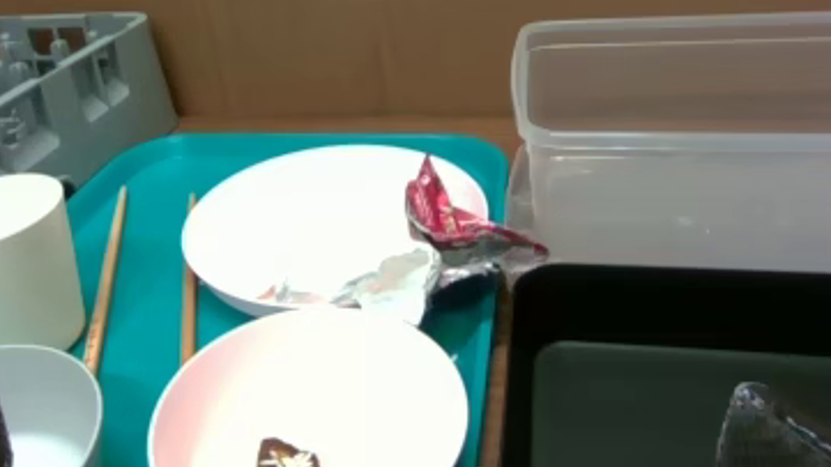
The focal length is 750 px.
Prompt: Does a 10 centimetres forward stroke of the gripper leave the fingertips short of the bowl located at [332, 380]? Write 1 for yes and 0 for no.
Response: 1

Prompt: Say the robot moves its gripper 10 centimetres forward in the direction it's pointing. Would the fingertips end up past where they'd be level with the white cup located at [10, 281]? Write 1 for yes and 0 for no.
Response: 0

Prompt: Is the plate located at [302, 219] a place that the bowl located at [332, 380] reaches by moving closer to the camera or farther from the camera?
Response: farther

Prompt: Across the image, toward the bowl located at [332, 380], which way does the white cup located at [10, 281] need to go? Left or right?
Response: right

